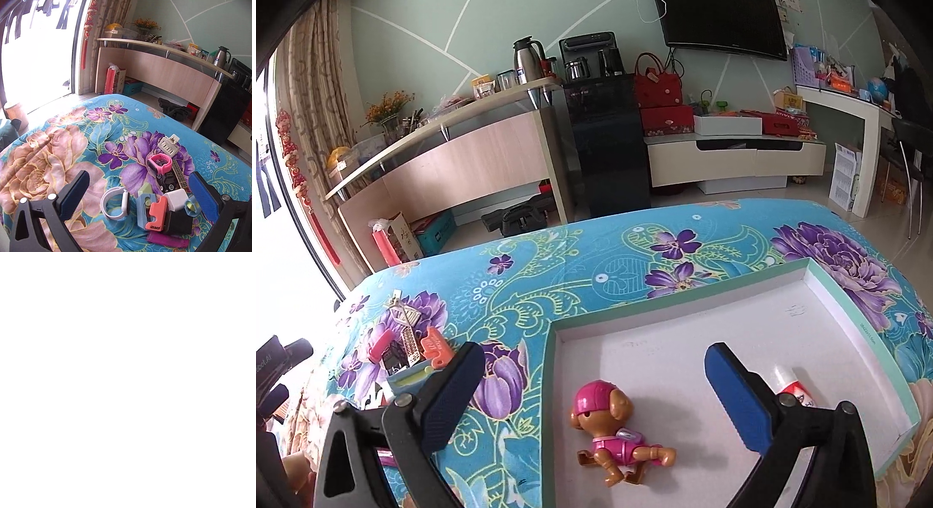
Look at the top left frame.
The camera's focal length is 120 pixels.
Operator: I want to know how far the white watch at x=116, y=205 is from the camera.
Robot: 17.4 centimetres.
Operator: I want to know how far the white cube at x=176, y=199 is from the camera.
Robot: 17.2 centimetres.
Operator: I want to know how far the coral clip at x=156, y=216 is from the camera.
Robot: 15.0 centimetres.
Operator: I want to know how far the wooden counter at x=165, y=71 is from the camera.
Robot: 128.6 centimetres.
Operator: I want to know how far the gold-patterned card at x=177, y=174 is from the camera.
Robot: 23.2 centimetres.
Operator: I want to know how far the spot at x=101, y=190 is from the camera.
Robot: 19.4 centimetres.
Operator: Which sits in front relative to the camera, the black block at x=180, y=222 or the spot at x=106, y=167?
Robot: The black block at x=180, y=222.
